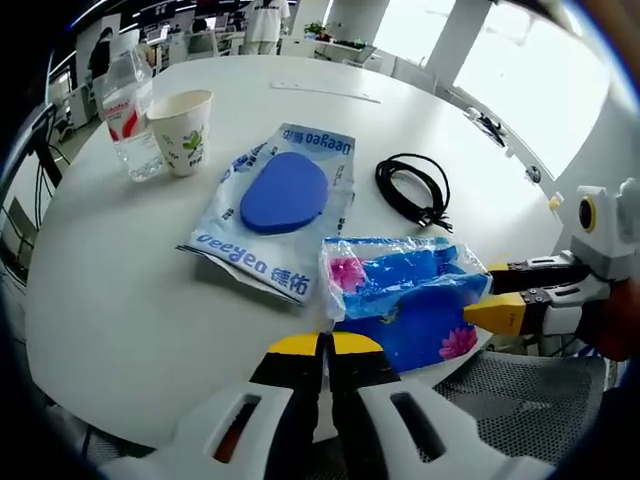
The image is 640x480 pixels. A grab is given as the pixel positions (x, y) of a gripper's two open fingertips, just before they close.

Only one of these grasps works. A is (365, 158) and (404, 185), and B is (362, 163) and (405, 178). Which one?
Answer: A

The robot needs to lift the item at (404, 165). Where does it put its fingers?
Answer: [[362, 164], [402, 185]]

